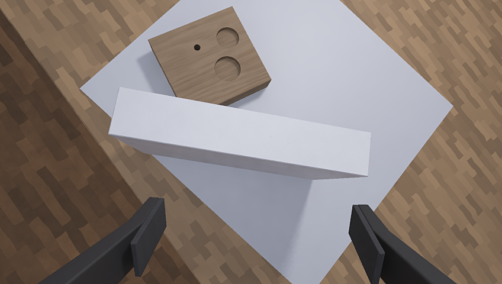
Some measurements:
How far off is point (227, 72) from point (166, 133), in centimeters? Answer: 17.2
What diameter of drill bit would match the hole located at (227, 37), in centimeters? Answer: 3.0
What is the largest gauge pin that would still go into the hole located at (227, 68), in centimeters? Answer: 3.4
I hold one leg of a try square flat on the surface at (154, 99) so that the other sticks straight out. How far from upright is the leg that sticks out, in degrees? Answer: 0
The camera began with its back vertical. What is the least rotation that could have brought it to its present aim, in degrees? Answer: 78
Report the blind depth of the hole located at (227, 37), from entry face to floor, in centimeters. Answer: 0.6
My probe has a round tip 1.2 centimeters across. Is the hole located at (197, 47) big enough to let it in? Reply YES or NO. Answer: NO
